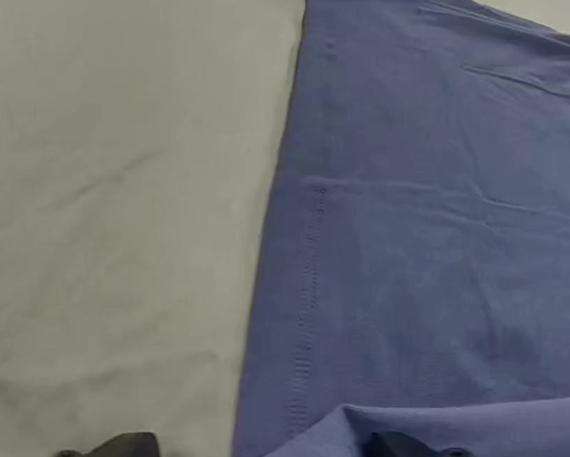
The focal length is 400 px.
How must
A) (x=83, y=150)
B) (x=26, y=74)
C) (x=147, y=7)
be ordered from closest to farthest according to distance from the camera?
(x=83, y=150)
(x=26, y=74)
(x=147, y=7)

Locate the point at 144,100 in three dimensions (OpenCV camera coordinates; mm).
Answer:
(-75, -71, 201)

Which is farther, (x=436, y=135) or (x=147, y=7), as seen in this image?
(x=147, y=7)

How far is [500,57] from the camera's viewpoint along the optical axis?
263 millimetres

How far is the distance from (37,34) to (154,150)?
0.674 feet

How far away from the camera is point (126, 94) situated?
204mm

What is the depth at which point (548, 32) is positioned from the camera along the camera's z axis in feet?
0.993

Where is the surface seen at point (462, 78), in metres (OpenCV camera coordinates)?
(0.118, -0.101, 0.238)

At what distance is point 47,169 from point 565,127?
0.306 metres

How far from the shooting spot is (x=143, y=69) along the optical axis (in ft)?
0.728

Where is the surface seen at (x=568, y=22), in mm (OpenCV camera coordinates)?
(365, -273, 388)

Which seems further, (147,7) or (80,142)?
(147,7)

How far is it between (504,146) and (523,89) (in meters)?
0.077

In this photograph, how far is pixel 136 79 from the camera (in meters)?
0.214

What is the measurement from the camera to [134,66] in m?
0.223

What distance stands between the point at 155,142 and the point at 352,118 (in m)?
0.100

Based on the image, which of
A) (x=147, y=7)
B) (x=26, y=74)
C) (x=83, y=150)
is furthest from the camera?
(x=147, y=7)

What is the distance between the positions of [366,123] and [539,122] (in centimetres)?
12.4

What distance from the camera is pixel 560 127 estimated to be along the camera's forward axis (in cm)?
21.9

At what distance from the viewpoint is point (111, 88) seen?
20.7 cm

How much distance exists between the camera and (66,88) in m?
0.208

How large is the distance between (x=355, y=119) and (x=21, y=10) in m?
0.358

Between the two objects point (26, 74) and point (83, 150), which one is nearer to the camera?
point (83, 150)
